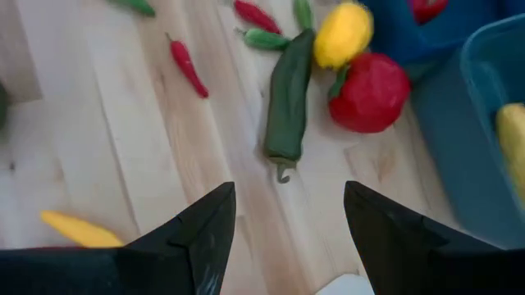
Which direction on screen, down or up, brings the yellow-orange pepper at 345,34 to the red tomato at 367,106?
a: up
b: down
b

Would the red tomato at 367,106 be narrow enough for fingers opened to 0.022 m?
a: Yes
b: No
b

